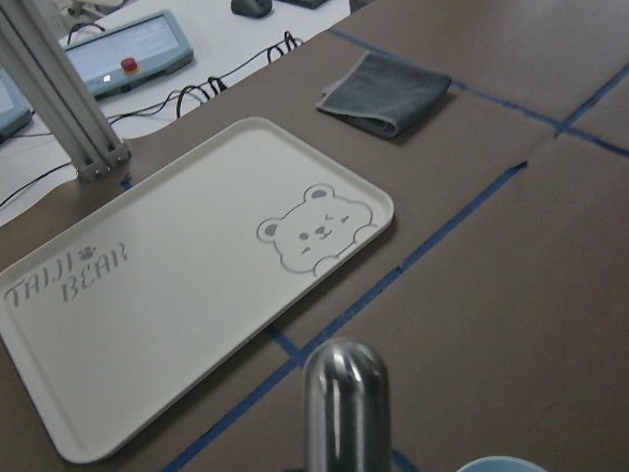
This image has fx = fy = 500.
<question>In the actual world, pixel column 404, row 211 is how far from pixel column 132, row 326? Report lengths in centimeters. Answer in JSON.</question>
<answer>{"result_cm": 26.6}</answer>
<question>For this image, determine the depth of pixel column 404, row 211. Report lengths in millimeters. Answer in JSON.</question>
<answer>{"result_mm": 456}</answer>
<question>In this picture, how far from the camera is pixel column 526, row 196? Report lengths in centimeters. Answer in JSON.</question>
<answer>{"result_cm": 42.5}</answer>
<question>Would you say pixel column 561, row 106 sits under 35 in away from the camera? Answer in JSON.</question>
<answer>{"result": true}</answer>
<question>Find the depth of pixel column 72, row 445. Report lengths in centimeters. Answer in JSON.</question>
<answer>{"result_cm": 39.0}</answer>
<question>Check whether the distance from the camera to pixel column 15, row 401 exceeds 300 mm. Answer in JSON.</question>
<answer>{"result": true}</answer>
